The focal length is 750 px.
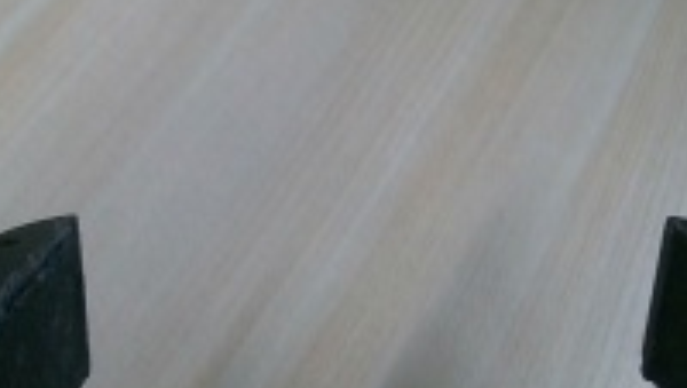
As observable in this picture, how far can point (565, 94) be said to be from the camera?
166mm

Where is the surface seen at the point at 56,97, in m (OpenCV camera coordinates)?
(-0.060, -0.020, 0.152)

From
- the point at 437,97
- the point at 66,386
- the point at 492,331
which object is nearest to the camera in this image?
the point at 66,386

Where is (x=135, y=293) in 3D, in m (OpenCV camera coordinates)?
(-0.039, 0.018, 0.136)

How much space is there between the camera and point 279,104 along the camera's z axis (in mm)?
157

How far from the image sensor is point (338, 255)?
14.3 centimetres

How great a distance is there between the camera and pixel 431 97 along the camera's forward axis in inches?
6.38

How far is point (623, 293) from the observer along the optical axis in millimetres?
147

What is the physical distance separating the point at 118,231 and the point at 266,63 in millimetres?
49

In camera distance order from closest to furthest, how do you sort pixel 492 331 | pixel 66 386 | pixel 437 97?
1. pixel 66 386
2. pixel 492 331
3. pixel 437 97

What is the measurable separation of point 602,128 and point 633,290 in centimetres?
3.6

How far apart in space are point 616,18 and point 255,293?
0.11 meters

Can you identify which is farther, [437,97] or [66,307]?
[437,97]

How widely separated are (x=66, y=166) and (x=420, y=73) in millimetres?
77

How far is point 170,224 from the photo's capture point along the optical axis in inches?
5.61

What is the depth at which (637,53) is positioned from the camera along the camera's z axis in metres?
0.17

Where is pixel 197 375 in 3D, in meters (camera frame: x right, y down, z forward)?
(-0.026, 0.032, 0.130)

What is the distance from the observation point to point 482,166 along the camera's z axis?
15.6cm

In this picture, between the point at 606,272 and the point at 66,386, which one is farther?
the point at 606,272

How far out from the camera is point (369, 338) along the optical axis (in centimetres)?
13.7

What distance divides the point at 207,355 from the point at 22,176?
0.05 metres

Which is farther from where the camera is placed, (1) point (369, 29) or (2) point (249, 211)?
(1) point (369, 29)

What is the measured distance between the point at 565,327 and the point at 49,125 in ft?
0.36
